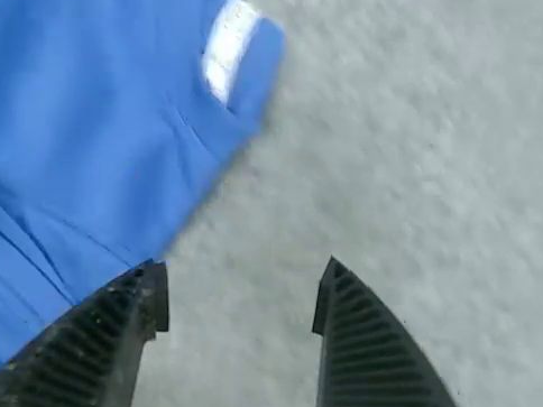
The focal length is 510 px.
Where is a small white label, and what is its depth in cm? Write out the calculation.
Location: (228, 47)
Edges: (210, 89), (245, 1)
Span in the image = √((245 − 210)² + (89 − 1)²) = 95 px
Actual span ≈ 4.6 cm
Depth = focal length × actual span / span in the image = 510 × 4.6 / 95 = 24.7 cm
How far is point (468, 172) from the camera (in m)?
0.296
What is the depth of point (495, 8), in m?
0.298
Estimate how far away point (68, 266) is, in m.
0.210
